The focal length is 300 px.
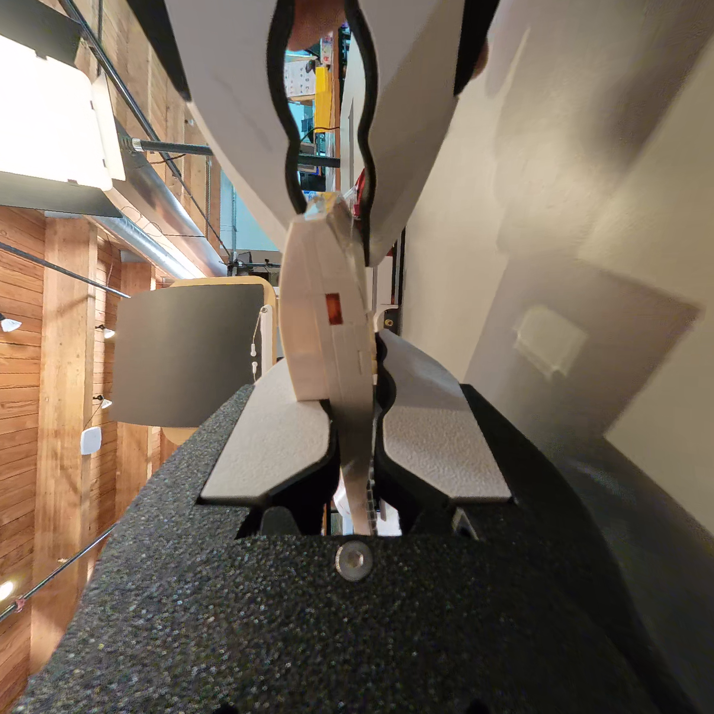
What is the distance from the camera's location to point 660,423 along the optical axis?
0.236ft

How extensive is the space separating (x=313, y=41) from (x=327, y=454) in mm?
148

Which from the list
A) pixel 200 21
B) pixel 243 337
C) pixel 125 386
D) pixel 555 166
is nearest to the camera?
pixel 200 21

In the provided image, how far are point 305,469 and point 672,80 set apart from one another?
124 millimetres

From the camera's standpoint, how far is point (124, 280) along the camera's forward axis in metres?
4.155

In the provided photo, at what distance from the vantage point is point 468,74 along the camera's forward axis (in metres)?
0.077

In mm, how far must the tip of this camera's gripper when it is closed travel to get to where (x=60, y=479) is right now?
4088

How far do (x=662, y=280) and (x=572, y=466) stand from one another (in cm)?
5.9

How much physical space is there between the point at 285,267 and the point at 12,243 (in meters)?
4.098

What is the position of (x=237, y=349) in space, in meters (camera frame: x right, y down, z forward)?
(-0.240, -0.015, 0.600)

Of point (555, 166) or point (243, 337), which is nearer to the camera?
point (555, 166)

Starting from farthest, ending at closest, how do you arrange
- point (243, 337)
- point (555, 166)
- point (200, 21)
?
point (243, 337)
point (555, 166)
point (200, 21)

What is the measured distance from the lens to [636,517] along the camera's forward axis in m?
0.077

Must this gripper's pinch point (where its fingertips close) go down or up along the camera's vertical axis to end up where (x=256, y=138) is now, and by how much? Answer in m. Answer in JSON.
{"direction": "up", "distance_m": 0.050}

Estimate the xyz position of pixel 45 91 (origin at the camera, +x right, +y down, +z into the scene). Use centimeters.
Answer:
(-57.1, -48.7, 55.0)

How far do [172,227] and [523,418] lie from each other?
5.083m

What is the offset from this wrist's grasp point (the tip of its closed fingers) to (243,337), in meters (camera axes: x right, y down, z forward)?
(-0.228, -0.029, 0.456)

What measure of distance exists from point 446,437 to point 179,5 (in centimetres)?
11.7

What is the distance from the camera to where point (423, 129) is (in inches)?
3.31

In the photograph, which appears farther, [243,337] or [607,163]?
[243,337]

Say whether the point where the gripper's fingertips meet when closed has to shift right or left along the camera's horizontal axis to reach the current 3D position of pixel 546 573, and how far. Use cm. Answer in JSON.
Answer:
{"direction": "right", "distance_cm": 3.3}

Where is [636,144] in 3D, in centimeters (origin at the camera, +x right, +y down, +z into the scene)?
(7.2, -5.5, 7.7)

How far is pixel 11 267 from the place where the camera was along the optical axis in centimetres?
260.7

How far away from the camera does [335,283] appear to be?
7.0 cm

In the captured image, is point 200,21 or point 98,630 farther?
point 200,21

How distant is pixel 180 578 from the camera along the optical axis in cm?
4.8

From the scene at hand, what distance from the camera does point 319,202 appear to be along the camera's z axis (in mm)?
82
